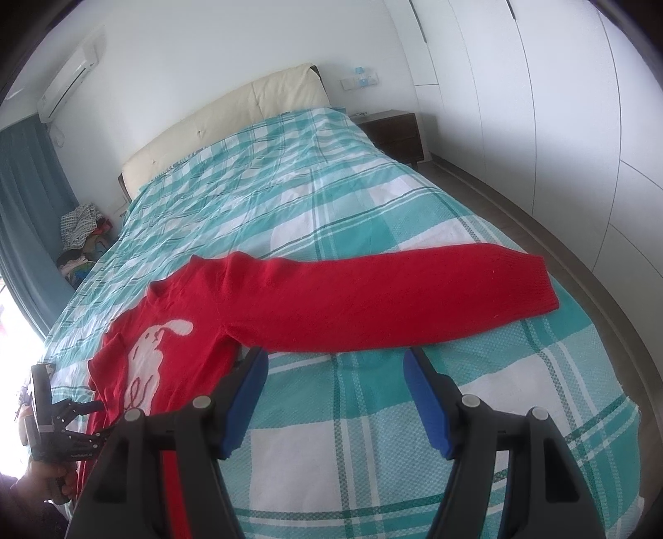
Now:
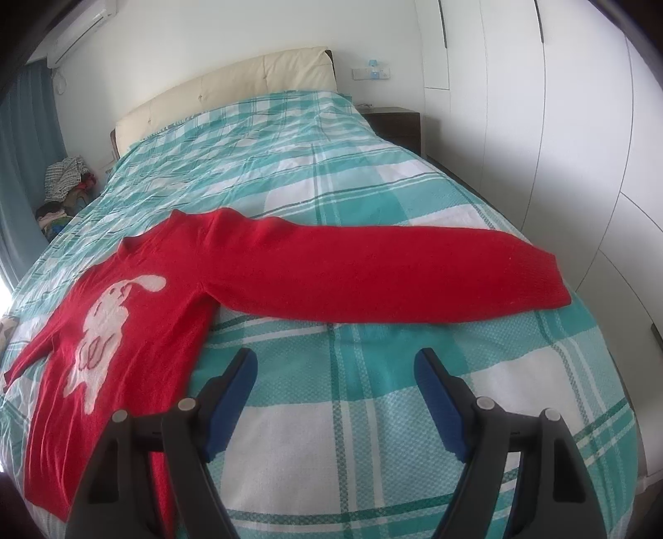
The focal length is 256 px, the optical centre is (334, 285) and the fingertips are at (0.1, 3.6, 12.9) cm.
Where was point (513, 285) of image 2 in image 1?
[496, 298]
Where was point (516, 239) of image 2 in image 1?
[501, 248]
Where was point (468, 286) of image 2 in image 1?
[452, 306]
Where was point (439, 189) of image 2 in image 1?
[426, 206]
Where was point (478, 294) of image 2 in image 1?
[461, 312]
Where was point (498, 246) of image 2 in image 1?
[481, 260]
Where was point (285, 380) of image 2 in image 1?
[296, 405]
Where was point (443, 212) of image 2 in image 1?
[429, 232]
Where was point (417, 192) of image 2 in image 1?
[405, 213]
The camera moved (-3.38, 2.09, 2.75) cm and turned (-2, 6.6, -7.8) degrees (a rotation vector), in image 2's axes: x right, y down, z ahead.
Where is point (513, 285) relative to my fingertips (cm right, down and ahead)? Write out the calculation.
Match in image 1: (496, 298)
Lens distortion: too large to triangulate
Depth by eye ≈ 17.0 cm
Right of the camera ≈ 14.5 cm
Down from the camera ≈ 0.0 cm
From the fingertips = (right, down, depth) − fingertips = (14.5, 0.0, 17.0) − (0.1, 3.6, 12.9) = (14.4, -3.6, 4.1) cm
If I closed now, would that point be between the fingertips? no
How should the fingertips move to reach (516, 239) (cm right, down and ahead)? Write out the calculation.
Match in image 1: (501, 248)
Lens distortion: too large to triangulate
Depth by eye ≈ 19.2 cm
Right of the camera ≈ 17.1 cm
Down from the camera ≈ -4.3 cm
From the fingertips = (right, down, depth) − fingertips = (17.1, -4.3, 19.2) − (0.1, 3.6, 12.9) = (17.0, -7.9, 6.3) cm
If I closed now, would that point be between the fingertips? no
